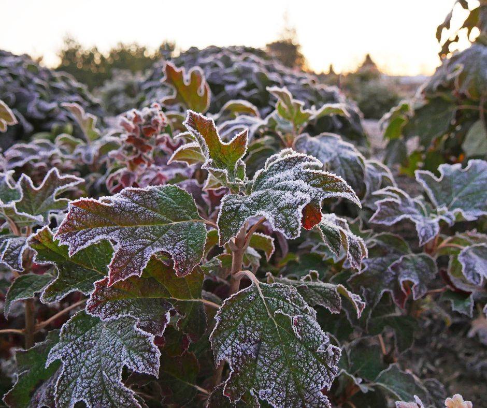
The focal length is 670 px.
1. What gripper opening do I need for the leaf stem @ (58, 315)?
0.4 centimetres
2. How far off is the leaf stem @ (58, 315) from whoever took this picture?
56.1 centimetres
